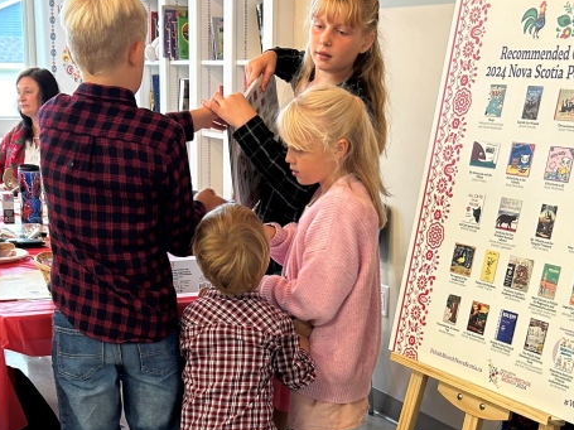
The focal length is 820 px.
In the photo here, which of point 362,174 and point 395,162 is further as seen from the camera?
point 395,162

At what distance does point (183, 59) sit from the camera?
16.4ft

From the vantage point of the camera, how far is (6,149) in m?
4.06

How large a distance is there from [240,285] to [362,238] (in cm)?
32

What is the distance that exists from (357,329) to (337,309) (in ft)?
0.27

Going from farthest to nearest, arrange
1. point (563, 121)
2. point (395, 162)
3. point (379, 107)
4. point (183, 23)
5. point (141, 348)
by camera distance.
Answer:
point (183, 23) > point (395, 162) > point (379, 107) > point (141, 348) > point (563, 121)

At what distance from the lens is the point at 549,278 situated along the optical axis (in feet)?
5.34

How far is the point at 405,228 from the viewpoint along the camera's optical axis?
3.29 meters

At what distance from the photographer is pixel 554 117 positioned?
168cm

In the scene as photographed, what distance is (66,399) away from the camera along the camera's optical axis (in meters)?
2.02

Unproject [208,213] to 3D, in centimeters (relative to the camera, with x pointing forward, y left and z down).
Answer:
(199, 19, 0)

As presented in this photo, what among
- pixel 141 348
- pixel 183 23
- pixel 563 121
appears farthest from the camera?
pixel 183 23

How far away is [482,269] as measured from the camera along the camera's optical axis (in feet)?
5.80

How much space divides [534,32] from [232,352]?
0.97 metres

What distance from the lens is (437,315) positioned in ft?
6.08

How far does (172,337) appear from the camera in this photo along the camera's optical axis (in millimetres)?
2020

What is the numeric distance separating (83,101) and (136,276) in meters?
0.41

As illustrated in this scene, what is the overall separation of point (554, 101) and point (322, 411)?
0.96 m

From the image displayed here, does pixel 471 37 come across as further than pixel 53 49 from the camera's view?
No

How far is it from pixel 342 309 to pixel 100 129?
28.4 inches

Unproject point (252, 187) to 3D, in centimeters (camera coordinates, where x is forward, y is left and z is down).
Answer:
(233, 10, -8)

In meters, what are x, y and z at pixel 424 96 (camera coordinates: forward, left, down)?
(3.11, -0.51, -0.44)

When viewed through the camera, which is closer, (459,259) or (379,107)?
(459,259)
